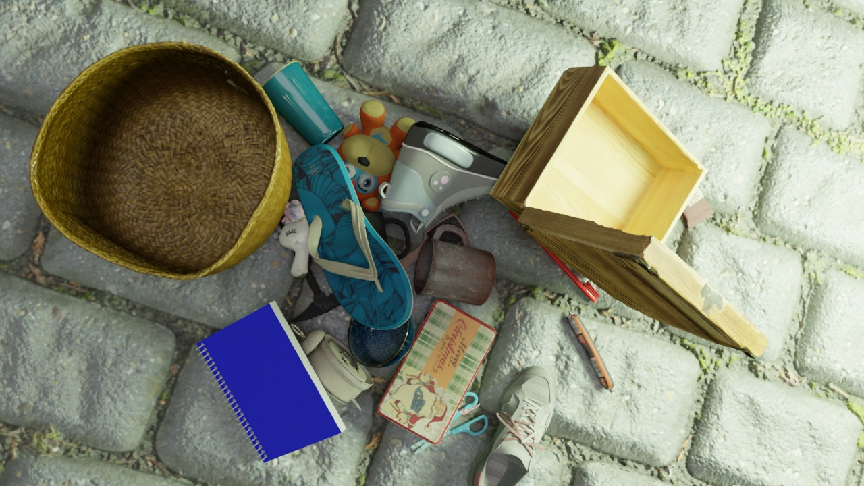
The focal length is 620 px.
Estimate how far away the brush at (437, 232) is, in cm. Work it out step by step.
Edges: (399, 260), (468, 236)
Real size across the view ≈ 11.7 cm
Size in pixels = √((468 − 399)² + (260 − 236)²) = 73 px
Depth = focal length × real size / size in pixels = 620 × 11.7 / 73 = 99.4 cm
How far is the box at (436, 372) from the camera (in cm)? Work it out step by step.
Edges: (468, 313), (406, 429)
Real size across the view ≈ 20.7 cm
Size in pixels = √((468 − 406)² + (429 − 313)²) = 132 px
Depth = focal length × real size / size in pixels = 620 × 20.7 / 132 = 97.2 cm
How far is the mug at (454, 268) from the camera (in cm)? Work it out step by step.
Edges: (416, 260), (495, 276)
Real size across the view ≈ 12.6 cm
Size in pixels = √((495 − 416)² + (276 − 260)²) = 81 px
Depth = focal length × real size / size in pixels = 620 × 12.6 / 81 = 96.4 cm
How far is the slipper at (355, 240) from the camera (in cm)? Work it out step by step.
Edges: (299, 155), (397, 327)
Real size across the view ≈ 28.5 cm
Size in pixels = √((397 − 299)² + (327 − 155)²) = 198 px
Depth = focal length × real size / size in pixels = 620 × 28.5 / 198 = 89.2 cm
